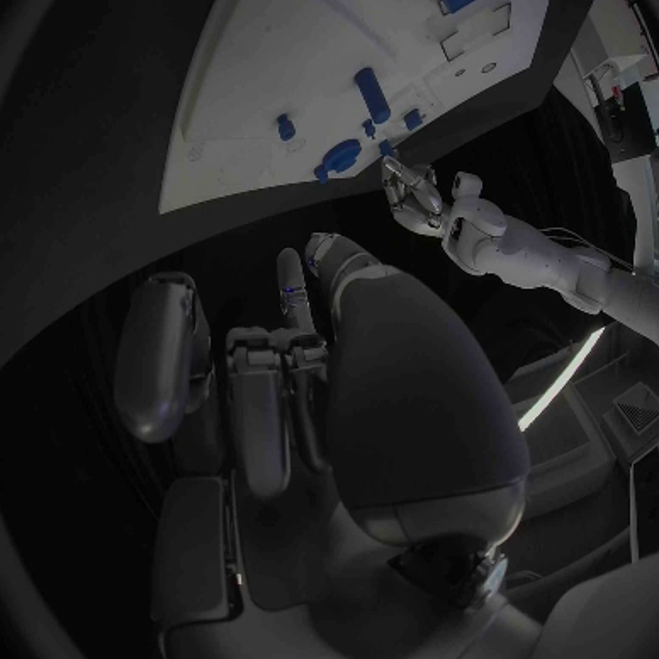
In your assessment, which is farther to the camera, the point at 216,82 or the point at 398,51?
the point at 398,51

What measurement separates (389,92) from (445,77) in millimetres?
83

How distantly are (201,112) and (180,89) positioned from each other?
2.7cm

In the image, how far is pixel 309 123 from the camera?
0.625 ft

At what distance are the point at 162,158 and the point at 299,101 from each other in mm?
127

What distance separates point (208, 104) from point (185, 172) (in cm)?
8.9

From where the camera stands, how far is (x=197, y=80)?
3.73 inches

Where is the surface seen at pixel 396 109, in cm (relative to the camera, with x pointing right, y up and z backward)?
(8.7, 23.5, -24.2)

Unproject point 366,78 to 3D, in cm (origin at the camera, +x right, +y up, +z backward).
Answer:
(2.7, 16.4, -14.1)

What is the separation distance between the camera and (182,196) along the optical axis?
20.3cm

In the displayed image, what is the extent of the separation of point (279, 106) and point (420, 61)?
156 millimetres

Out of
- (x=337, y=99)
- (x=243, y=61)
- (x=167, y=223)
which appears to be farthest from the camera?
(x=167, y=223)

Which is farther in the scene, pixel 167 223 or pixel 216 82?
pixel 167 223

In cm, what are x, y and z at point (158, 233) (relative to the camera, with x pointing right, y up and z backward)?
(-23.1, 9.7, -25.0)

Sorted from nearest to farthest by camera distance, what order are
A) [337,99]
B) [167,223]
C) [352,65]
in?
[352,65]
[337,99]
[167,223]

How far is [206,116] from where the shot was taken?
115 mm

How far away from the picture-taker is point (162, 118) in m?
0.114

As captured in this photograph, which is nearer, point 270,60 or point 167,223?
point 270,60

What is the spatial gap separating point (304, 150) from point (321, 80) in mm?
128

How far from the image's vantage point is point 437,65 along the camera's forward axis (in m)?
0.168

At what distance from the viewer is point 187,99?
0.107 meters

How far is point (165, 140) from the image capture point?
0.441ft

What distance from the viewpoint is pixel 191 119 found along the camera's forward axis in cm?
11.1
